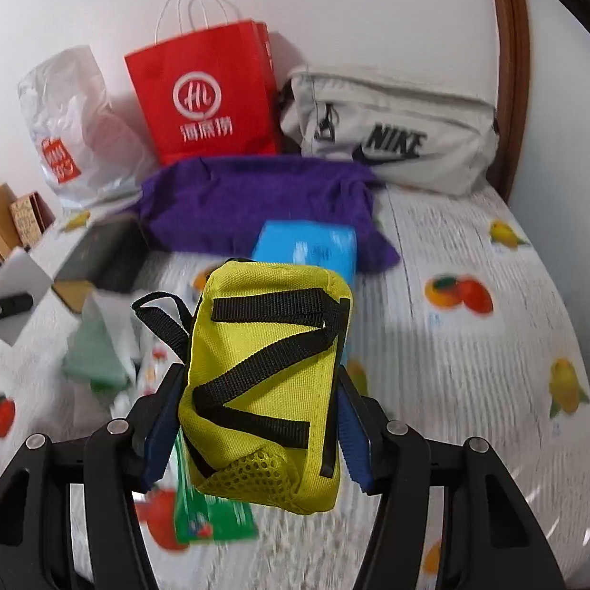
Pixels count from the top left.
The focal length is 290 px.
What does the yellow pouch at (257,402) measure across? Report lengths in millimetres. 56 millimetres
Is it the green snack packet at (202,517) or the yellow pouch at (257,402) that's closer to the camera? the yellow pouch
